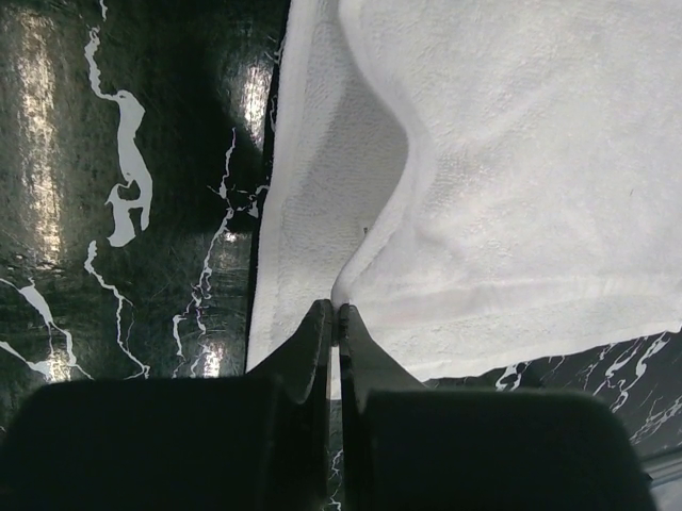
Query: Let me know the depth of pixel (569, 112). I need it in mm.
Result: 176
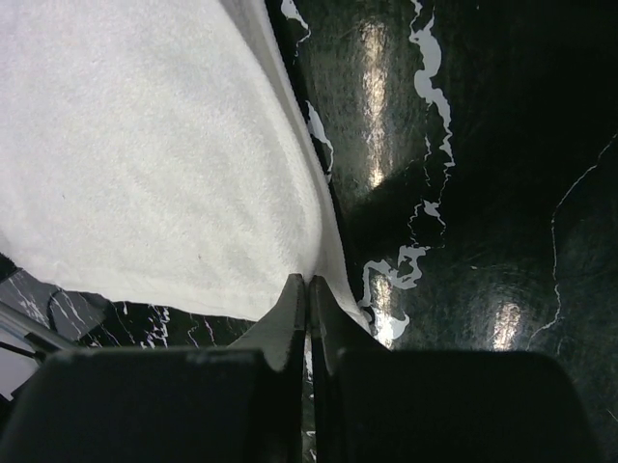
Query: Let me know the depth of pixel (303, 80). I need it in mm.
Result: 116
